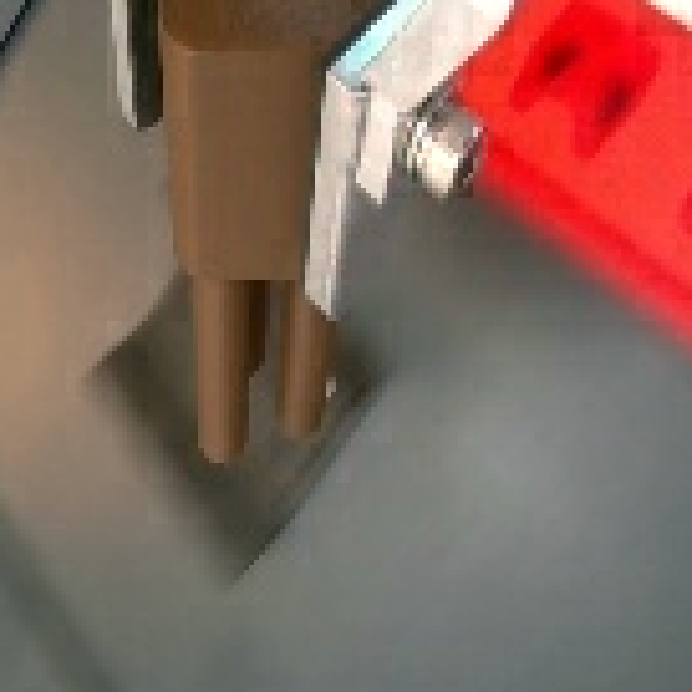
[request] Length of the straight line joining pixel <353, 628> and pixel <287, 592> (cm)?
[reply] Approximately 3.8 cm.
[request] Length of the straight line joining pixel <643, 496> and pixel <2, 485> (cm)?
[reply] Approximately 36.5 cm.
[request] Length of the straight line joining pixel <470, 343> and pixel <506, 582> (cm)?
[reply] Approximately 9.1 cm.
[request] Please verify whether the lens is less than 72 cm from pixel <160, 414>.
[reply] Yes.
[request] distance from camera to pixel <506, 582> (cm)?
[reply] 41.5 cm or so.
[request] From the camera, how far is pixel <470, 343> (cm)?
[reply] 41.8 cm.
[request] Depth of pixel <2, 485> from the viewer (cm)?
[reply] 48.2 cm or so.
